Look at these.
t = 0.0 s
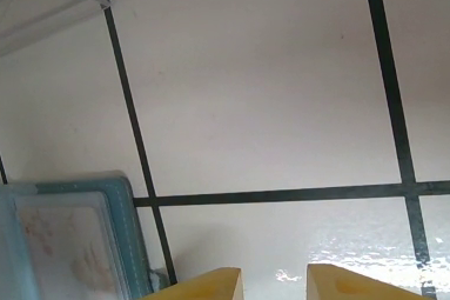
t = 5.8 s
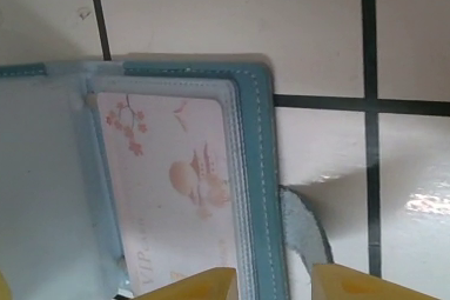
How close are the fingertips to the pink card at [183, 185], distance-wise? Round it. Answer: 7 cm
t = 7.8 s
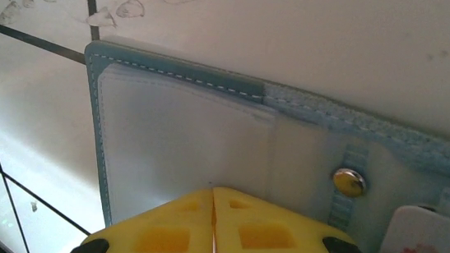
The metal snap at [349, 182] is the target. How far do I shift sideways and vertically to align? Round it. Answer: Right 3 cm / up 2 cm
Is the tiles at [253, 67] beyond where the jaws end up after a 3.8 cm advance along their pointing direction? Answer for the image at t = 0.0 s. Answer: Yes
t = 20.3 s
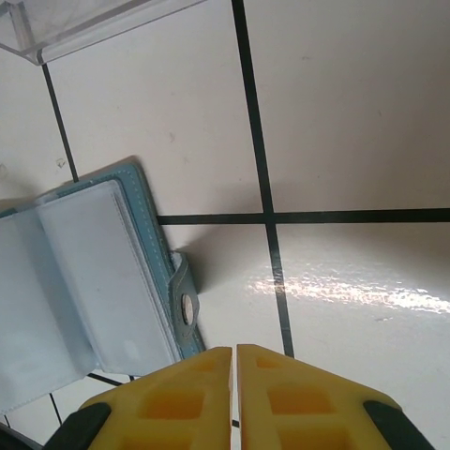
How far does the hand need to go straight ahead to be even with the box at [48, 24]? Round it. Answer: 11 cm
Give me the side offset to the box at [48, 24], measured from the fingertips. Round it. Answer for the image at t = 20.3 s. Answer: Left 8 cm
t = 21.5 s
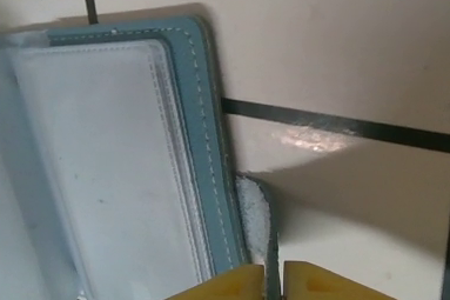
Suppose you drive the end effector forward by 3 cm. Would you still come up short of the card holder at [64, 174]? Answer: Yes
